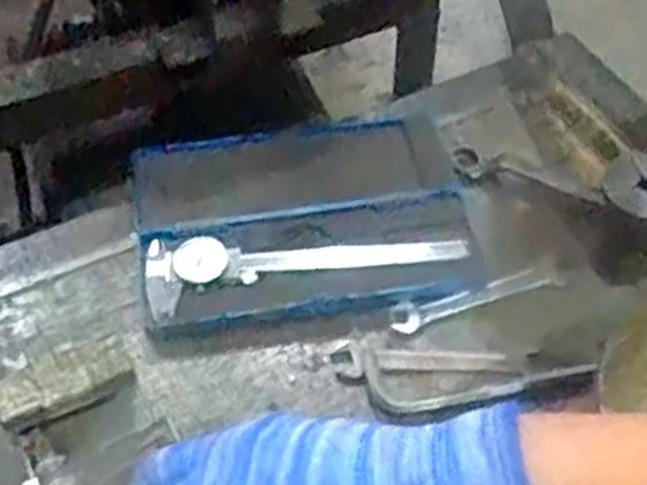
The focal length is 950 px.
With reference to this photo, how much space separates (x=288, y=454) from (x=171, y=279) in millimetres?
403

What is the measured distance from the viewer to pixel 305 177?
77.2 cm

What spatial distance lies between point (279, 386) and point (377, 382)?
0.218ft

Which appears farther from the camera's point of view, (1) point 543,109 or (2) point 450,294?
(1) point 543,109

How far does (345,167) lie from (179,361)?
21.7 centimetres

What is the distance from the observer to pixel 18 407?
1.306 feet

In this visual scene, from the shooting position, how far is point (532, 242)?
732mm

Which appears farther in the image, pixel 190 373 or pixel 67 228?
pixel 67 228

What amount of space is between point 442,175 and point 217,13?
0.836 ft

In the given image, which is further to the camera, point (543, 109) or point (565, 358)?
point (543, 109)

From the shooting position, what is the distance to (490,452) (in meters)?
0.280

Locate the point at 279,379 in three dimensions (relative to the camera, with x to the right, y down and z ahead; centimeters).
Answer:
(-3.0, 9.3, 64.7)

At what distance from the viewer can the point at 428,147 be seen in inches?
30.18

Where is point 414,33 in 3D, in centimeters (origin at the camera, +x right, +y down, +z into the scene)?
(9.8, -22.4, 101.5)

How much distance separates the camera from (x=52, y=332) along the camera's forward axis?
2.206 feet

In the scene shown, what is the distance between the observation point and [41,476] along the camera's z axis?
0.421 m

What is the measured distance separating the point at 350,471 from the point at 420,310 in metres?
0.397

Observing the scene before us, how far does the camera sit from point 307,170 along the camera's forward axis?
77.3cm

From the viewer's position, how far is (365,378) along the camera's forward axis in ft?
2.104

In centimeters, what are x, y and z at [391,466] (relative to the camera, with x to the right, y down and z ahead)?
(2.0, 6.7, 28.5)

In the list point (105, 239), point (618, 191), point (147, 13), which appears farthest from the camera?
point (147, 13)

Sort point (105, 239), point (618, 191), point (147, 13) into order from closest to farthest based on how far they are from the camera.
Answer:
point (618, 191), point (105, 239), point (147, 13)

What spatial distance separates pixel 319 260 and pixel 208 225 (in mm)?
88
